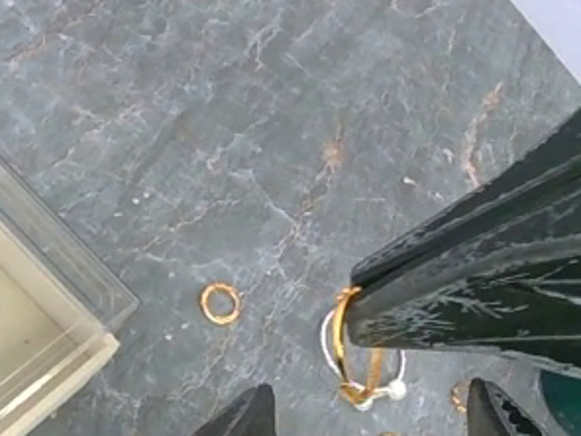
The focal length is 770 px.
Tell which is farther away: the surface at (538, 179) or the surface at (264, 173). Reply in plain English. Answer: Probably the surface at (264, 173).
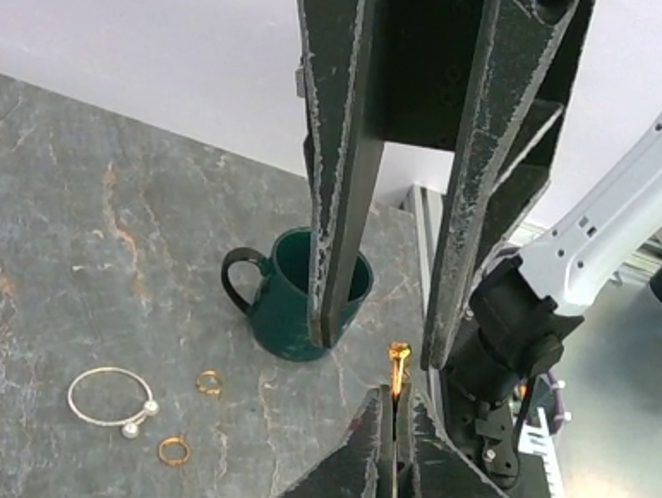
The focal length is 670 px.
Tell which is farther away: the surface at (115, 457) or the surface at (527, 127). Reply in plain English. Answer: Probably the surface at (115, 457).
